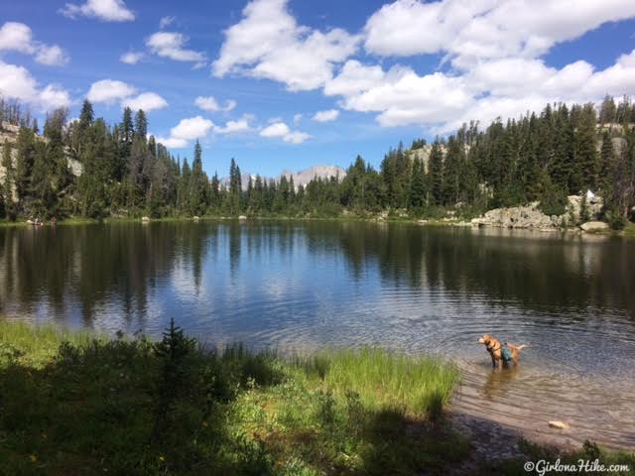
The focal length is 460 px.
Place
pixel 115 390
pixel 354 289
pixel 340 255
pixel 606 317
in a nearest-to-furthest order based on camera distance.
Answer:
pixel 115 390, pixel 606 317, pixel 354 289, pixel 340 255

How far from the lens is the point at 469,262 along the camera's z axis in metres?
58.9

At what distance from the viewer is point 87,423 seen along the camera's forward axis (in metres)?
9.45

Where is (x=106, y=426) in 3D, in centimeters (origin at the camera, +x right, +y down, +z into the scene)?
(-433, 388, 945)

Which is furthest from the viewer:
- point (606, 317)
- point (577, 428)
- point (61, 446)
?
point (606, 317)

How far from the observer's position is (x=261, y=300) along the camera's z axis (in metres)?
36.0

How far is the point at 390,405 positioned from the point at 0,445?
32.1 ft

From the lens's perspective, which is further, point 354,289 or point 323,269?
point 323,269

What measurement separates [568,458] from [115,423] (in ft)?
33.0

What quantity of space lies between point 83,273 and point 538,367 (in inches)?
1633

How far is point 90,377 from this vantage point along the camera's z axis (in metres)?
12.7

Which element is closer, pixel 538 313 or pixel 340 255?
pixel 538 313

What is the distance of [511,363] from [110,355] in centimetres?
1712

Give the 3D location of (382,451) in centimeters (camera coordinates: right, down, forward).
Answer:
(145, 478, 1028)

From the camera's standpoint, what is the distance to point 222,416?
10.7 meters

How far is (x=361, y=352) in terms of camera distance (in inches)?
806

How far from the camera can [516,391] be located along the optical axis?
18.3m

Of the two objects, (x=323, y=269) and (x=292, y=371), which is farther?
(x=323, y=269)

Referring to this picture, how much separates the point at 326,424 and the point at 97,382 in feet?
20.4

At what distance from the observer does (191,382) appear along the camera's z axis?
9.80 metres

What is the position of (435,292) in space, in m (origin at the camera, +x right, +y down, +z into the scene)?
(10.28, 4.73, 40.25)

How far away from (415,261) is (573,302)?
81.2 ft

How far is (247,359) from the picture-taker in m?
16.5
